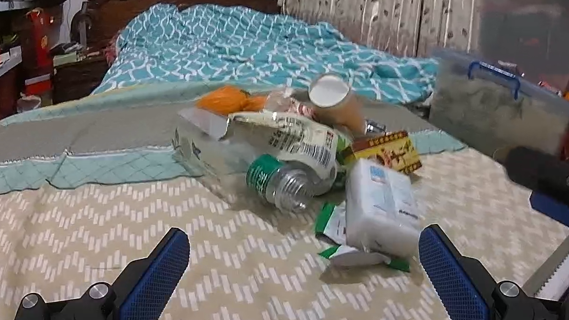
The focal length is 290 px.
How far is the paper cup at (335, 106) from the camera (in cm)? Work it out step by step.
True size ~ 5.7 cm
Edge pixels: (315, 114), (357, 98)
Size in the image = sqrt((357 - 315)**2 + (114 - 98)**2) = 45 px
Distance = focal length * true size / size in the image = 290 * 5.7 / 45 = 36.7 cm
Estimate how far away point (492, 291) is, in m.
0.066
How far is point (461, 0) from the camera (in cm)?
115.4
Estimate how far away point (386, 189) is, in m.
0.255
